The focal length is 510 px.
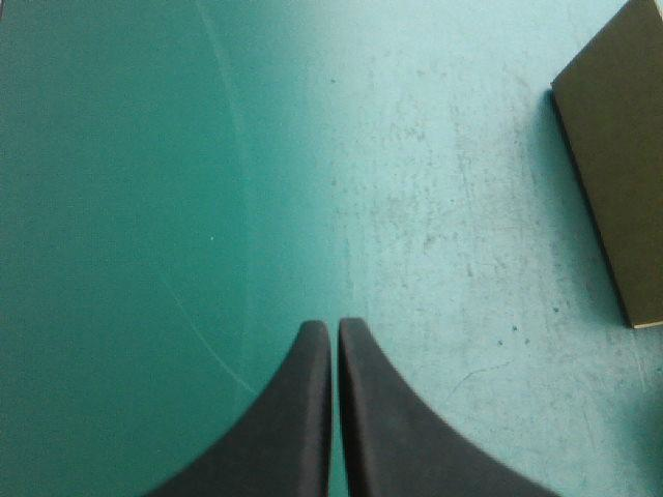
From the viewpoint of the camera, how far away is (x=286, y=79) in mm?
374

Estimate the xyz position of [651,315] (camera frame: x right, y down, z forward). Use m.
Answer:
(0.188, 0.054, 0.300)

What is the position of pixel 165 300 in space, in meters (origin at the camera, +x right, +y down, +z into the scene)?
(-0.104, 0.050, 0.331)

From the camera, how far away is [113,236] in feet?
1.125

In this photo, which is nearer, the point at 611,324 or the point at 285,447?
the point at 285,447

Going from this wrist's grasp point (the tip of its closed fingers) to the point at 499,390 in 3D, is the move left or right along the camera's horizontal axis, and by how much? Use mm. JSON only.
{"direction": "right", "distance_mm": 104}

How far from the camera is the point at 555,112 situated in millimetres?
364

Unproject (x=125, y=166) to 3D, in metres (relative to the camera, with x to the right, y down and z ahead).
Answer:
(-0.139, -0.039, 0.357)

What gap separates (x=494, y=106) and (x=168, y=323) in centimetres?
26.8

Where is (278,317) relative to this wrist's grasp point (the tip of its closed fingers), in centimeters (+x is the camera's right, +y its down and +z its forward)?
(-3.3, 2.9, 20.8)

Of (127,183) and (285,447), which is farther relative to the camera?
(127,183)

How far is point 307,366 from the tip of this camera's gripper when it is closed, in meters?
0.028

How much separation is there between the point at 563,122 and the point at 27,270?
37.5cm

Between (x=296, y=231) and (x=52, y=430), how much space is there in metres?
0.190

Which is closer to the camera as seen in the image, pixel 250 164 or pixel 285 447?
pixel 285 447

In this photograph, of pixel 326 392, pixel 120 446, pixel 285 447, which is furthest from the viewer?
pixel 120 446

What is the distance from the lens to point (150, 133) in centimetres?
36.3

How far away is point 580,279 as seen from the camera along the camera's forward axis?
33.2 centimetres

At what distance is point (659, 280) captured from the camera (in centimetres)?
29.0

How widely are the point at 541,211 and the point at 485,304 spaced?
0.075 m

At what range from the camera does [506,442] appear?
12.09 inches

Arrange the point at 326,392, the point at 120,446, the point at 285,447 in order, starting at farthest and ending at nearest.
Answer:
the point at 120,446, the point at 326,392, the point at 285,447

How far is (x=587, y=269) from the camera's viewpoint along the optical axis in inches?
13.14

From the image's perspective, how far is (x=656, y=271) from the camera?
0.957ft

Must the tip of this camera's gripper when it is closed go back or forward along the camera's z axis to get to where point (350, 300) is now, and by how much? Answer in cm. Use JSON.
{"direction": "forward", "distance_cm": 21.0}

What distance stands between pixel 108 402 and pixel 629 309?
32.3 centimetres

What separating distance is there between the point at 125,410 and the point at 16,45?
0.280 meters
